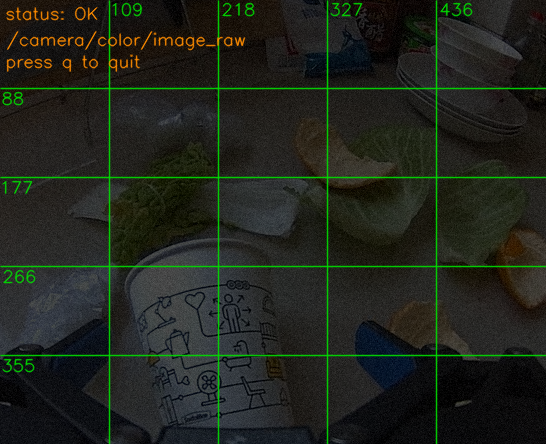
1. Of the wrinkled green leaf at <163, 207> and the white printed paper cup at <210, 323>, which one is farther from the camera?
wrinkled green leaf
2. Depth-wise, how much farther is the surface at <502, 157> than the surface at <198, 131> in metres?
0.112
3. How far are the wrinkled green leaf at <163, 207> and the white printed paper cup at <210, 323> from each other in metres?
0.111
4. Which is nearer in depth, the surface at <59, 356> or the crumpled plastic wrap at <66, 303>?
surface at <59, 356>
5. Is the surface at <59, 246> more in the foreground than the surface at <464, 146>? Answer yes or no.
yes
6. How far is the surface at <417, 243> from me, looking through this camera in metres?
0.277
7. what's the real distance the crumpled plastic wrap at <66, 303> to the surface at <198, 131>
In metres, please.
0.171
